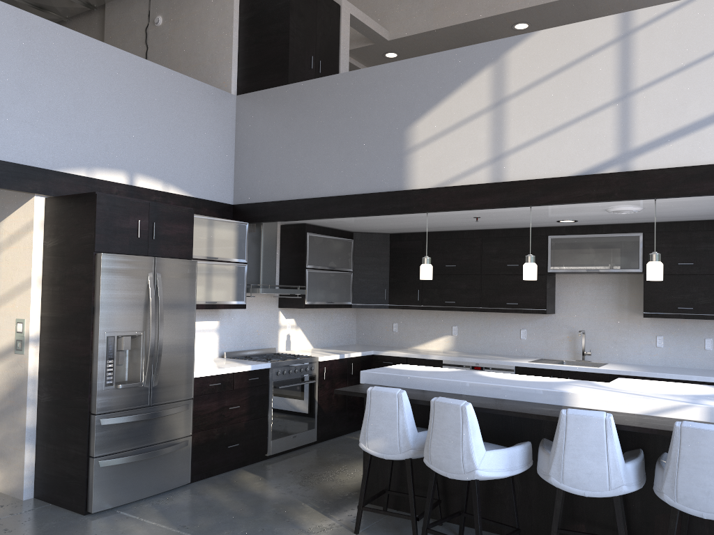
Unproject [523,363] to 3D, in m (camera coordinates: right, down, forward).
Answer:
(1.67, 0.87, 6.18)

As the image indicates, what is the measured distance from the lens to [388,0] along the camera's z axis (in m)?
7.49

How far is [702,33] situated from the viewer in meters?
3.97

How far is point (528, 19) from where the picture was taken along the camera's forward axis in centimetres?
683

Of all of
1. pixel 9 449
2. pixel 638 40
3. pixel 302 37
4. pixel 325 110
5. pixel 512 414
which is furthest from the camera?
pixel 302 37

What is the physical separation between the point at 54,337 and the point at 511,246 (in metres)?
4.49

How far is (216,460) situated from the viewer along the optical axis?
5.09m

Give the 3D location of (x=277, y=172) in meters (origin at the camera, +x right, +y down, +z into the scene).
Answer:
(-0.75, -0.99, 5.86)

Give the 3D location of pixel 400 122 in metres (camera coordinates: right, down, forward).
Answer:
(0.36, -1.29, 5.15)

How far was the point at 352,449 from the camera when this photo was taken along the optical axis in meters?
6.09

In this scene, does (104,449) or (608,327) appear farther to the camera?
(608,327)

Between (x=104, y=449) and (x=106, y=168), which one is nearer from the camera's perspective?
(x=104, y=449)

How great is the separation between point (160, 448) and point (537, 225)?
4.17 m

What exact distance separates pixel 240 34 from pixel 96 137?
6.96 feet

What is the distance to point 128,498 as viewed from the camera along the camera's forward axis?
4345 millimetres

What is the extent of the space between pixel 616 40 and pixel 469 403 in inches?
108

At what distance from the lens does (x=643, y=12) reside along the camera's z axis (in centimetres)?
416

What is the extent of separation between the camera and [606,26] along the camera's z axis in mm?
4290

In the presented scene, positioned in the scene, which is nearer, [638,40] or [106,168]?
[638,40]

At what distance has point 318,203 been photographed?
5.55 meters

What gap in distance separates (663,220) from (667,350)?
130 cm

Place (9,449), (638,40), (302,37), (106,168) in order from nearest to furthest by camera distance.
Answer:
(638,40) → (9,449) → (106,168) → (302,37)

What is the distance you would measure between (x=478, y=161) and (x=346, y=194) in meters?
1.23
